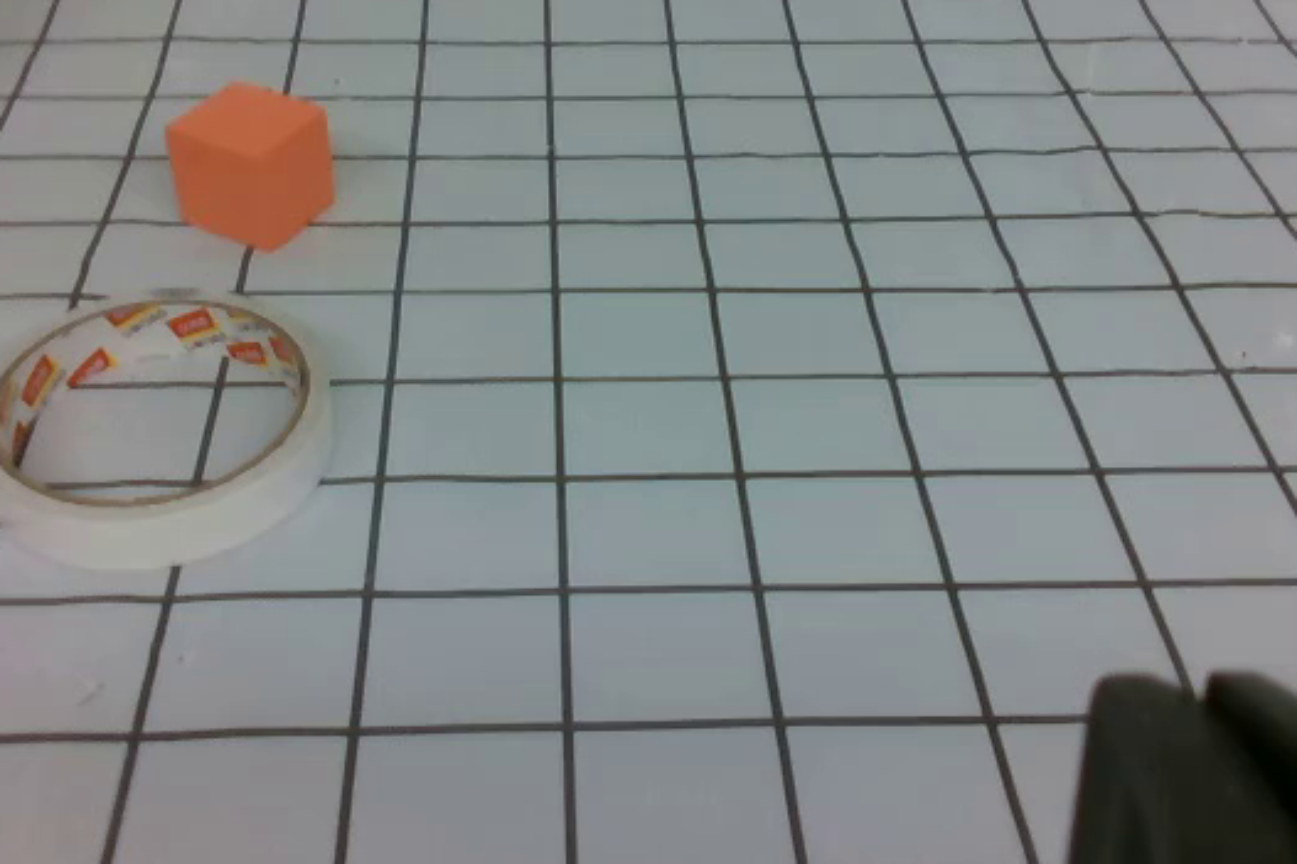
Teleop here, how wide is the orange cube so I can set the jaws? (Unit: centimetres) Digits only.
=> 5.1
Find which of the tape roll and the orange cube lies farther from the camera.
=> orange cube
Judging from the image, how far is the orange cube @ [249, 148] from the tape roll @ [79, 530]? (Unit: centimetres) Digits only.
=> 15.6
